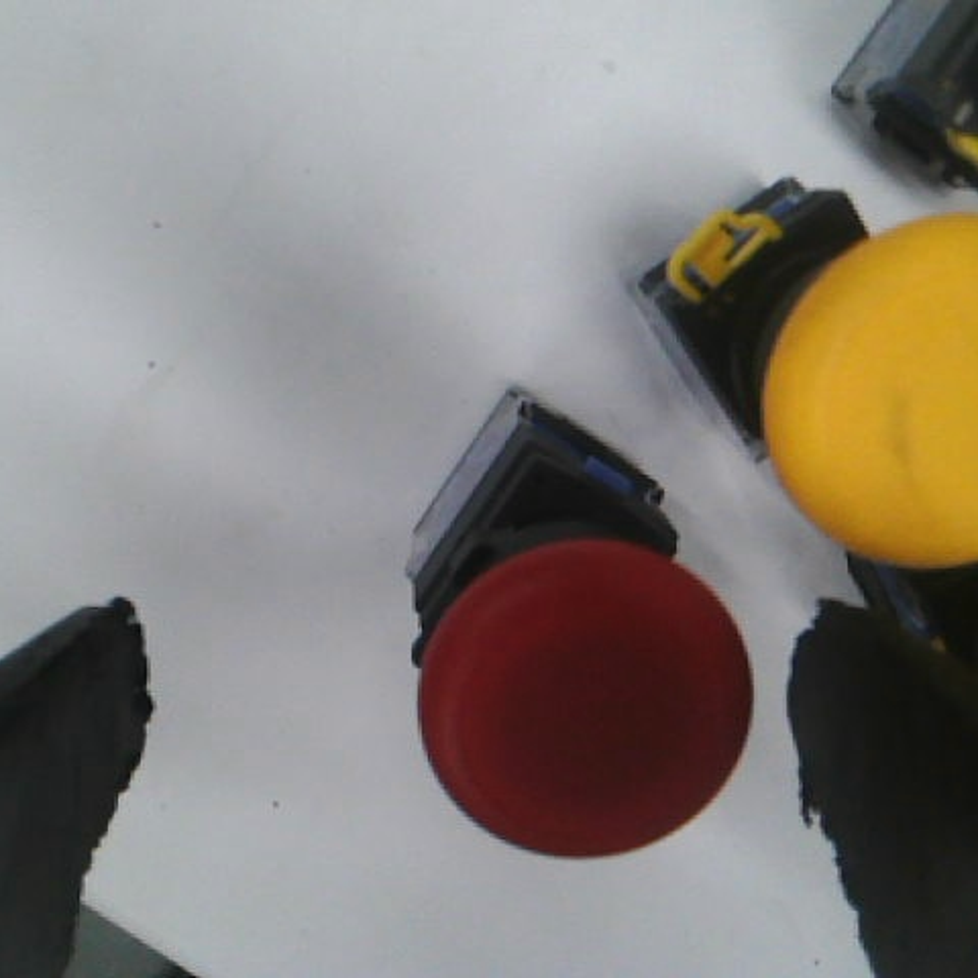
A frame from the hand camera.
When the red button @ x=587, y=691 is moved to the yellow button @ x=946, y=386, does it go right or left in the photo? -> right
To get the red button @ x=587, y=691 to the yellow button @ x=946, y=386, which way does it have to go in the frame: down or up? -> up
I need to know whether the red button @ x=587, y=691 is narrow enough for fingers that open to 8 cm. Is it? -> yes
